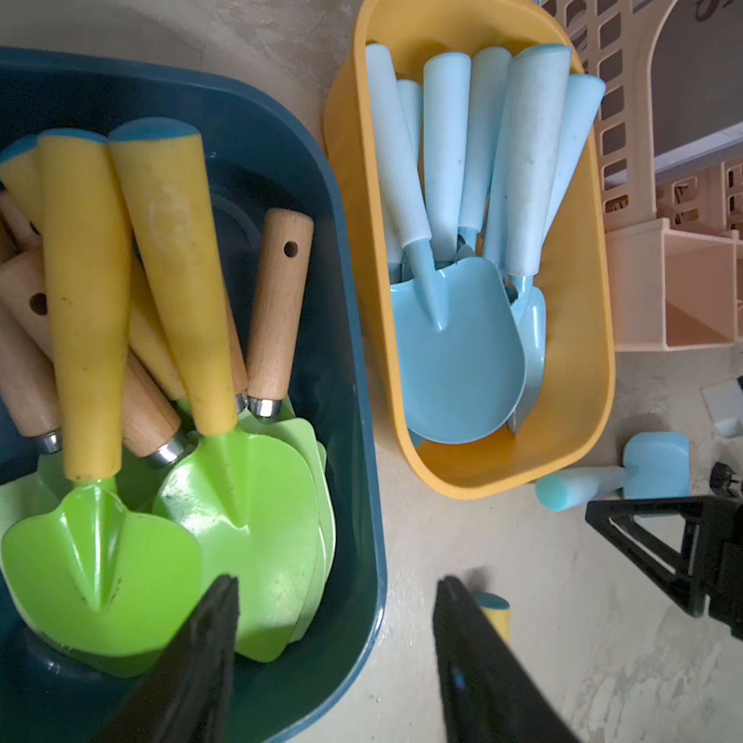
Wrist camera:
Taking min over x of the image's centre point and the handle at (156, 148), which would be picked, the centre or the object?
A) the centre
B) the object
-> B)
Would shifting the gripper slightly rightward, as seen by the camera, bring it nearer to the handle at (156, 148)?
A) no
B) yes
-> A)
